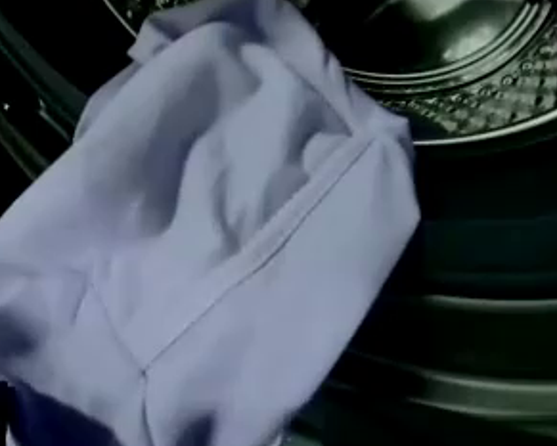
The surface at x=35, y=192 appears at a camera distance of 0.084 m.
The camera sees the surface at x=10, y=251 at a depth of 0.078 m.
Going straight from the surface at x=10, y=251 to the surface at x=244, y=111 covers 0.112 m.
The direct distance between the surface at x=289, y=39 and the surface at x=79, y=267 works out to 0.149 m.
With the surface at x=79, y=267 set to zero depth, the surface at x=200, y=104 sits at 0.023 m.
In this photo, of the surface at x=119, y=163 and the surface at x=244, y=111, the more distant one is the surface at x=244, y=111.
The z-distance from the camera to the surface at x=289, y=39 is 0.145 m.
